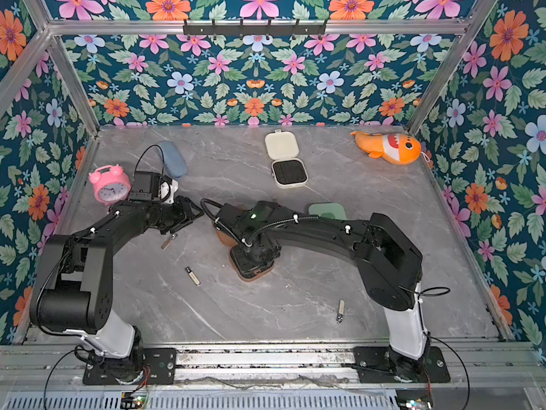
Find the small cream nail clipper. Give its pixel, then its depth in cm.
(197, 281), 87.5 cm
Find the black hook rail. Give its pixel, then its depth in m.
(268, 29), 0.936 m
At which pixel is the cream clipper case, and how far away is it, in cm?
(289, 171), 109.8 cm
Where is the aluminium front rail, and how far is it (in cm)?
(4, 366), 76.6 cm
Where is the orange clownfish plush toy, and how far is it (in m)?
(395, 148), 1.065 m
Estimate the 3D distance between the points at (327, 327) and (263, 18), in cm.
82.8
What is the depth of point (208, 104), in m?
1.192
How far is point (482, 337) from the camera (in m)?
0.815
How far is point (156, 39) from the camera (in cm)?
99.9
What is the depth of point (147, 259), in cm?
92.9
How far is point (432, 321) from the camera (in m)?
0.815
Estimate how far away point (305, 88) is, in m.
1.141
